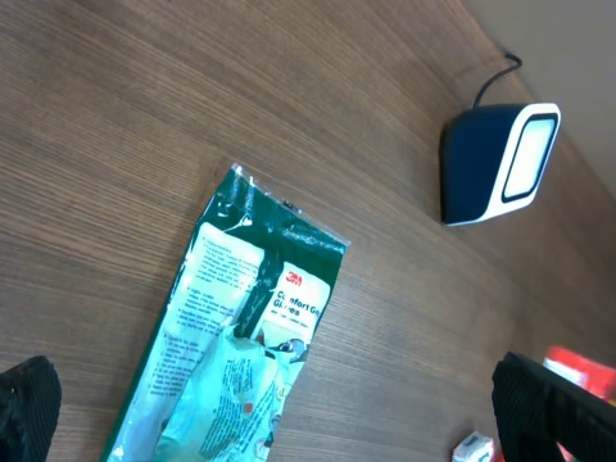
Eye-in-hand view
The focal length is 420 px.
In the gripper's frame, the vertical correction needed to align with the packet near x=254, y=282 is 9.3cm down.
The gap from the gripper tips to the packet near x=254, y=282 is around 20.7cm.
